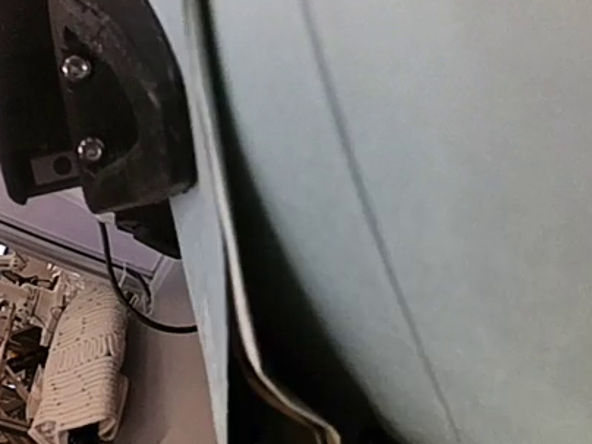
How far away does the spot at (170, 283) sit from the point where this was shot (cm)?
Around 66.4 cm

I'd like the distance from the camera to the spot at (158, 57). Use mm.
Around 72 mm

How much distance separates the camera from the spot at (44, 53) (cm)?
Around 12.0 cm

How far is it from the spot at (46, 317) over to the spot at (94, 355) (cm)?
Around 67.5 cm

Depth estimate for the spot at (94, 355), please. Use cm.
Around 65.0 cm

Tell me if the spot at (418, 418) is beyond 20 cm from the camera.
No

